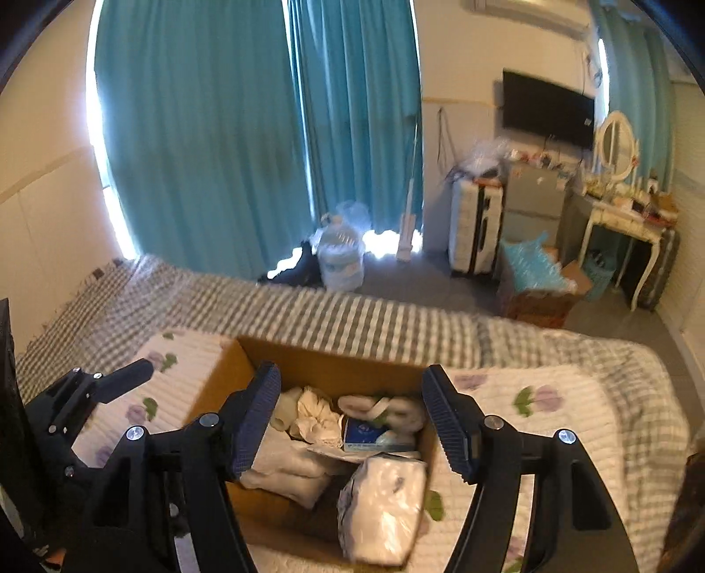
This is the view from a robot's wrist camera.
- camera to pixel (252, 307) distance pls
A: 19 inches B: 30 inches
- A
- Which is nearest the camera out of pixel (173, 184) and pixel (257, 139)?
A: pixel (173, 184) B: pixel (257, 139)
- A
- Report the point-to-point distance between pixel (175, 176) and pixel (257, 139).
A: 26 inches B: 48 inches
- A
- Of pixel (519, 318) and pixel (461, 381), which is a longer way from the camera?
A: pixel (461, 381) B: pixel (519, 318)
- B
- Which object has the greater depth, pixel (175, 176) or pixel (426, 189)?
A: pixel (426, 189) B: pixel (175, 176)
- A
